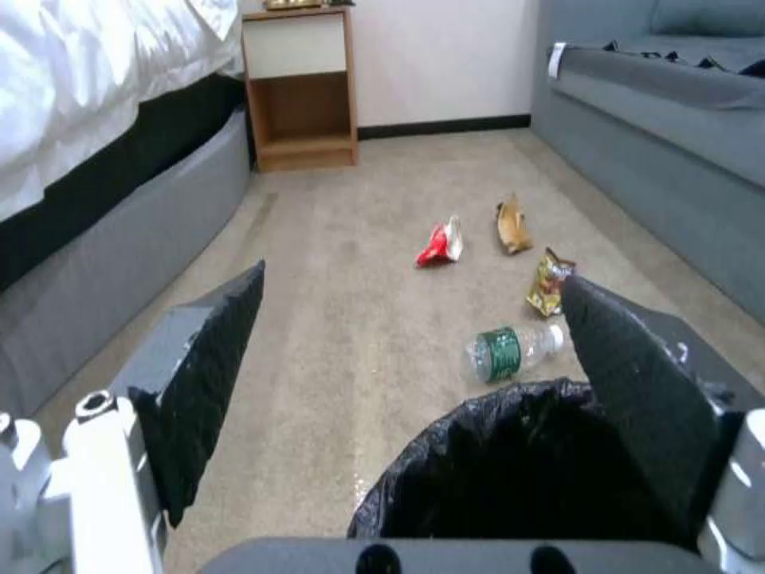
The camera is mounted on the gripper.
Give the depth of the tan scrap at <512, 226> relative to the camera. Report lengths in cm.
approximately 100.9 centimeters
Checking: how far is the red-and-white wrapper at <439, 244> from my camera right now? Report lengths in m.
approximately 0.938 meters
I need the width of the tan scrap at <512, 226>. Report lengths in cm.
approximately 7.7 centimeters
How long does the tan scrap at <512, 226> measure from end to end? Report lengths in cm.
approximately 14.5 centimeters
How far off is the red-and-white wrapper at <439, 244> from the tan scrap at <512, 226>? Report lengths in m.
approximately 0.217 meters
